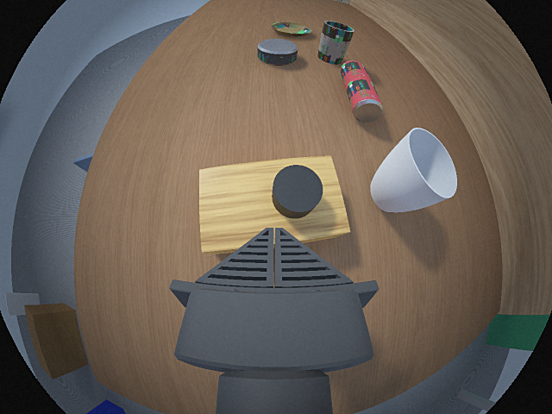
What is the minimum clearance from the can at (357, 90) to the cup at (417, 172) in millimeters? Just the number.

87

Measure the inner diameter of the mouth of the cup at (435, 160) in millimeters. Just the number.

79

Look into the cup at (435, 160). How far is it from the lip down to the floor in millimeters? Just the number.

96

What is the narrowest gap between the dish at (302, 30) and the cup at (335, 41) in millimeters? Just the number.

93

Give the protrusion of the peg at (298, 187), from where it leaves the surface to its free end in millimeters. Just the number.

25

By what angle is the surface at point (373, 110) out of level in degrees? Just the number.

90

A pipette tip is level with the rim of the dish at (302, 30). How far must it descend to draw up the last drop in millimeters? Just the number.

14

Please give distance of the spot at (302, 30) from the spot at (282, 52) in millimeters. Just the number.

263

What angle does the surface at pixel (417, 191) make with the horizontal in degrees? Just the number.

89

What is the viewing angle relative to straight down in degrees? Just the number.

16

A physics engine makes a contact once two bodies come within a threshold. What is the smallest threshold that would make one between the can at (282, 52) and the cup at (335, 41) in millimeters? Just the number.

55

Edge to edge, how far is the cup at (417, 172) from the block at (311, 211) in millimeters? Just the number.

58

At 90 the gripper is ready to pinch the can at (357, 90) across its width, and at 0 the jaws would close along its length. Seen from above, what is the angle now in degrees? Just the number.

87

